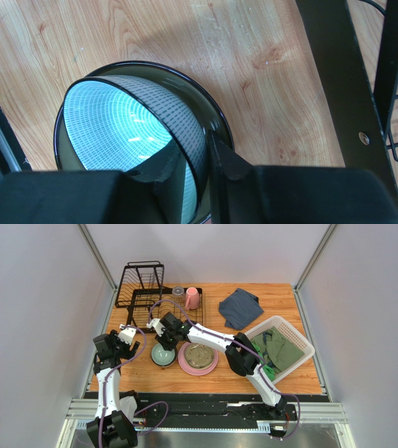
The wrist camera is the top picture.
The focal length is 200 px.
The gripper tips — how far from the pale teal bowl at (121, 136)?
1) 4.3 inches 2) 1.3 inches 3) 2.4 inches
3

